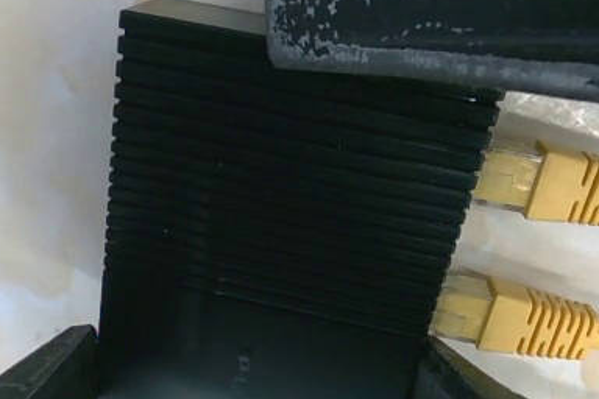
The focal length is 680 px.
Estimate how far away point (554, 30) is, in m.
0.07
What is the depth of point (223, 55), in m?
0.11
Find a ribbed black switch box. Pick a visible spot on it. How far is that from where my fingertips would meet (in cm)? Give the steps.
Where the fingertips would meet: at (248, 351), depth ≈ 14.9 cm
Ribbed black switch box: at (294, 176), depth ≈ 11.8 cm
Ahead = object depth − fingertip depth = 11.8 − 14.9 = -3.1 cm
Right of the fingertips ≈ 0.8 cm
Down from the fingertips ≈ -3.4 cm
Distance = √(ahead² + right² + down²) = √((-3.1)² + 0.8² + (-3.4)²) = 4.7 cm
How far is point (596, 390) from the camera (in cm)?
15.6
